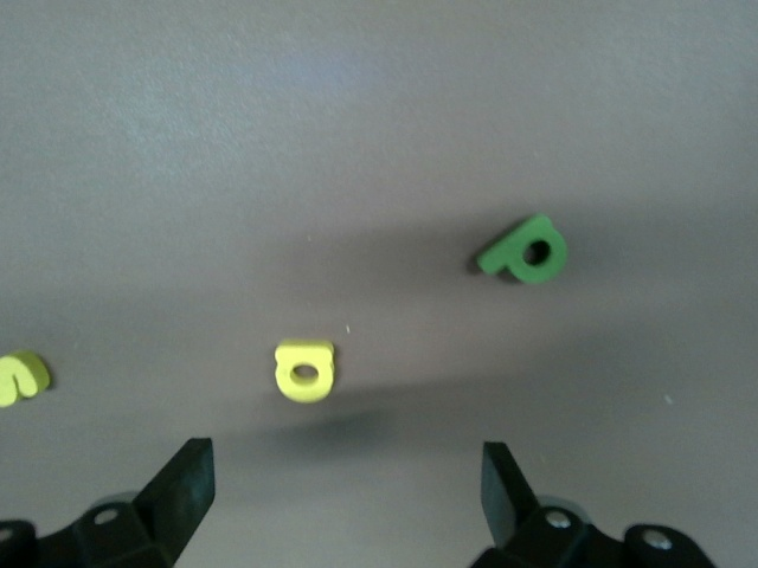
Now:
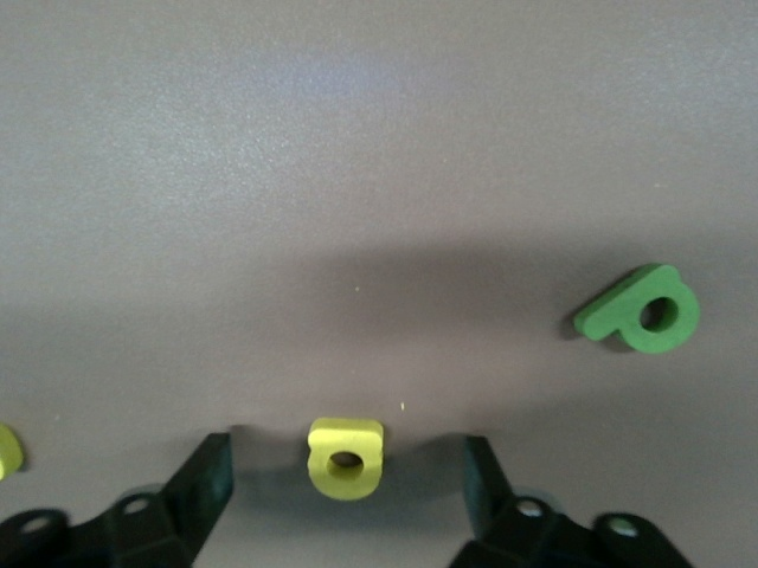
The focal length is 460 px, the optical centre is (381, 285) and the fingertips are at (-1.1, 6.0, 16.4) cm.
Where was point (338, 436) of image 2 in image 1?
[298, 352]
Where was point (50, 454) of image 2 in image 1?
[72, 376]
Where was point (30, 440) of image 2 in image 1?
[55, 364]
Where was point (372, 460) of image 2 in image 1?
[325, 371]
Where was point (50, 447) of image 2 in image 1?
[71, 370]
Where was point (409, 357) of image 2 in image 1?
[351, 291]
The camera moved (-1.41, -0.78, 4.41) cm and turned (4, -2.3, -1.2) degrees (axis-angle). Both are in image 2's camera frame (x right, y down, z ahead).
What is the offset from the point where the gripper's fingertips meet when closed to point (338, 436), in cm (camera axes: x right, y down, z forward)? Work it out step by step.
Match in image 1: (298, 352)
Lens distortion: small
With the camera's turn undone = (298, 352) rotated by (-4, 2.3, 1.2) degrees = (314, 383)
Shift in y = 383 - 436 = -53 px
Pixels from centre = 383 - 285 = 98 px
Depth = (focal length * move down - pixels from centre * move ahead) / shift = (460 * (-0.78) - 98 * 4.41) / (-53) = (-358.8 - 432.18) / (-53) = -790.98 / (-53) = 14.9 cm
Right of the camera = (x - centre x) * depth / focal length = (338 - 381) * 14.9 / 460 = -1.4 cm
Down from the camera = (y - centre y) * depth / focal length = (436 - 285) * 14.9 / 460 = 4.9 cm
From the fingertips = (right, down, depth) - fingertips = (-1.4, 4.9, 14.9) - (-1.1, 6.0, 16.4) = (-0.3, -1.1, -1.5) cm
Between the fingers? maybe
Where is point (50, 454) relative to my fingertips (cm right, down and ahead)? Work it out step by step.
Match in image 1: (72, 376)
Lens distortion: small
With the camera's turn undone = (72, 376) rotated by (-4, 2.3, 1.2) degrees = (91, 401)
Shift in y = 401 - 454 = -53 px
Pixels from centre = 401 - 285 = 116 px
Depth = (focal length * move down - pixels from centre * move ahead) / shift = (460 * (-0.78) - 116 * 4.41) / (-53) = (-358.8 - 511.56) / (-53) = -870.36 / (-53) = 16.4 cm
Right of the camera ~ -12.0 cm
Down from the camera ~ 6.1 cm
From the fingertips = (right, down, depth) - fingertips = (-12.0, 6.1, 16.4) - (-1.1, 6.0, 16.4) = (-10.9, 0.1, 0.0) cm
Between the fingers? no
